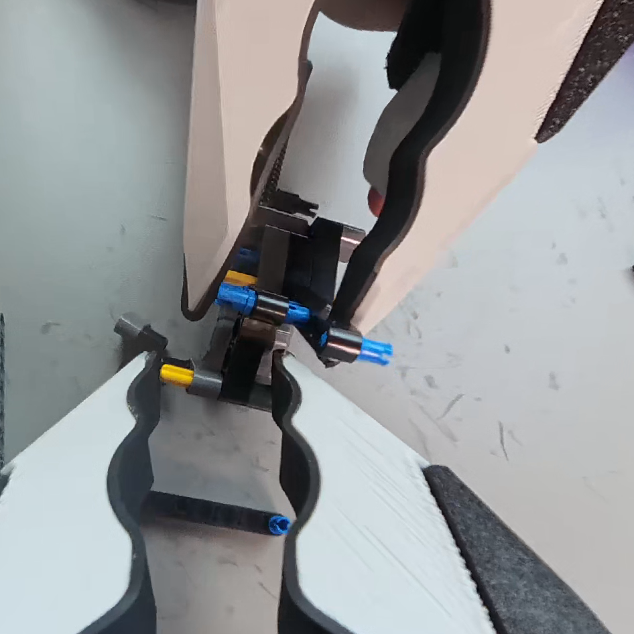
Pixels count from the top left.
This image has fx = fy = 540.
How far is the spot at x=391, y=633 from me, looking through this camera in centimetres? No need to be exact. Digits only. 6
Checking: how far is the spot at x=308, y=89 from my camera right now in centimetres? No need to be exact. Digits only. 25
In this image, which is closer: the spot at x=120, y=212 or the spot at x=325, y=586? spot at x=325, y=586
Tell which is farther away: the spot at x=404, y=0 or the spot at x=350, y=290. spot at x=404, y=0
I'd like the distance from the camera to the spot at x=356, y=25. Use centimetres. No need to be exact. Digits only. 18
